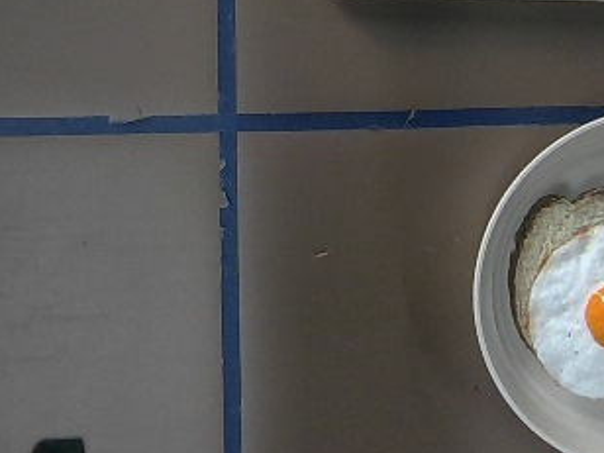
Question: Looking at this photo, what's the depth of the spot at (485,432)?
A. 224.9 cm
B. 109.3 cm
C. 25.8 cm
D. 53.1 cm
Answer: D. 53.1 cm

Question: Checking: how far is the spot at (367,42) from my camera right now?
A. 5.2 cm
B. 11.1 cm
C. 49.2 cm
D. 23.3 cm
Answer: C. 49.2 cm

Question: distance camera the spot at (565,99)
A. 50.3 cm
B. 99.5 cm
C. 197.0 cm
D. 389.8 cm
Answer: A. 50.3 cm

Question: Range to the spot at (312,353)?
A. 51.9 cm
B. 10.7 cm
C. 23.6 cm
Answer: A. 51.9 cm

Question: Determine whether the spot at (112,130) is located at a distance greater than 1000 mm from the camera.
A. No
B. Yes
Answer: A. No

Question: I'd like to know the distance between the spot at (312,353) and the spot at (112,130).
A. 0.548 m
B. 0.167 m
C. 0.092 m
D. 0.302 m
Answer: B. 0.167 m

